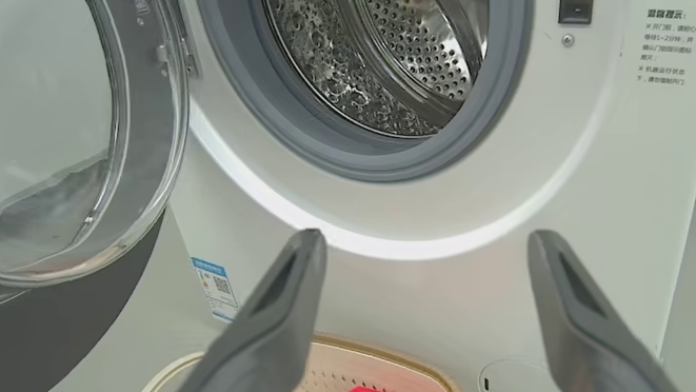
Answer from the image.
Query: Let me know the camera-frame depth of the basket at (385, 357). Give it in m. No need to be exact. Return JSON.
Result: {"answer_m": 0.51}
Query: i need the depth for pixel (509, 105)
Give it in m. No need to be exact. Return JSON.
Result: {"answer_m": 0.40}
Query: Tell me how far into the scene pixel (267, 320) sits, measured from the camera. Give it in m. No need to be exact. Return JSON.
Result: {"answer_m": 0.08}
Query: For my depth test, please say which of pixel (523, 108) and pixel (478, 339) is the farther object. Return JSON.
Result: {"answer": "pixel (478, 339)"}
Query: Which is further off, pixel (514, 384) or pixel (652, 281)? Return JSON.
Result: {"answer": "pixel (514, 384)"}
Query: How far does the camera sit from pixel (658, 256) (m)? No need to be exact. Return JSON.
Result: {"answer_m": 0.36}
